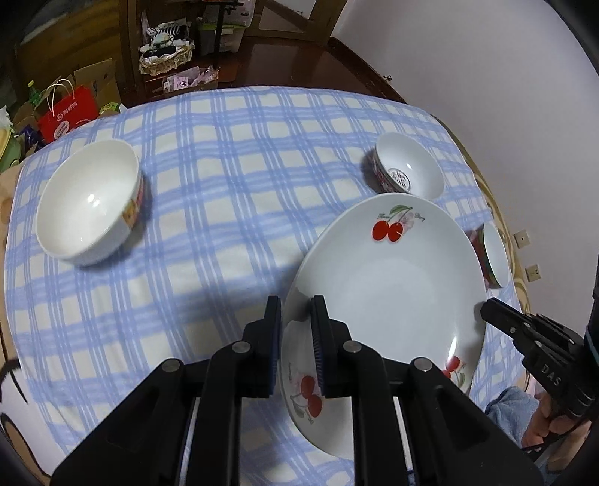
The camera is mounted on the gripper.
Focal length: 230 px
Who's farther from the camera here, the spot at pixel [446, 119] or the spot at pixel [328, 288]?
spot at pixel [446, 119]
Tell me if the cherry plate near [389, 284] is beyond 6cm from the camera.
yes
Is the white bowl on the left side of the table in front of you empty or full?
Empty
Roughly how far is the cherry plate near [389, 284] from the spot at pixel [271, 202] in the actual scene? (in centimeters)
14.5
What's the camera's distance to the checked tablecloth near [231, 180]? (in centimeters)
23.6
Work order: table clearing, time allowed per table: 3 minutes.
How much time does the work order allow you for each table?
The work order allows 3 minutes per table.
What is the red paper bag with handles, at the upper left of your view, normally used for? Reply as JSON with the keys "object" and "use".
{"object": "red paper bag", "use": "carrying items"}
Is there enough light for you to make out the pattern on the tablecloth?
Yes, the table is lit well enough for the tablecloth's pattern to be seen clearly.
